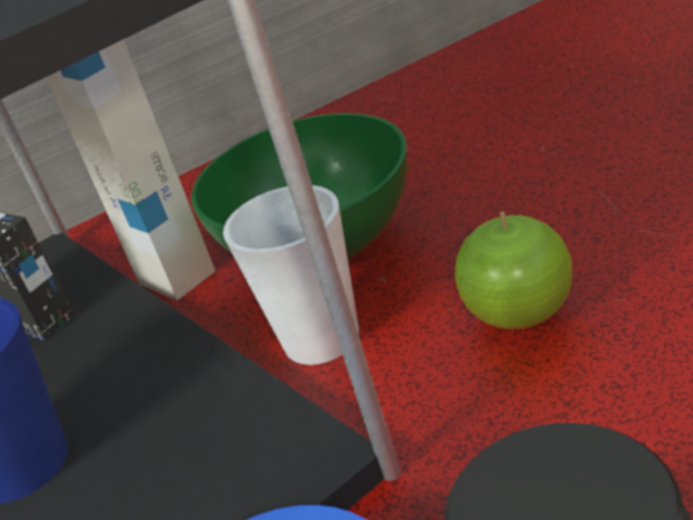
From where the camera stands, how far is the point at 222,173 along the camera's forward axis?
706 millimetres

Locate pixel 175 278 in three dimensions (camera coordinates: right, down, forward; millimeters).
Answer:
(-116, 12, 674)

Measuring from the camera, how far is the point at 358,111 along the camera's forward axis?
85.6cm

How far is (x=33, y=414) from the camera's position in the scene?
0.513 m

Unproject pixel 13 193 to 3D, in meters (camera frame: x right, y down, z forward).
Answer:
(-0.314, -0.062, 0.937)

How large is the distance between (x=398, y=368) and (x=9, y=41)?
12.38 inches

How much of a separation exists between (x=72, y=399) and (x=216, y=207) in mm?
174

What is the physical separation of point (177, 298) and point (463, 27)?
58.6 centimetres

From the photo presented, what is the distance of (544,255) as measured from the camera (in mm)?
532

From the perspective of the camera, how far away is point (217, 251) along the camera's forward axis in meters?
0.720

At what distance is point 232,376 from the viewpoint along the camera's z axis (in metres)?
0.569

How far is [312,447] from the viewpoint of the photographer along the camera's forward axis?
0.505 m

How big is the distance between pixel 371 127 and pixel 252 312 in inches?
6.33

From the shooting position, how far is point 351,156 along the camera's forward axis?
2.362 feet
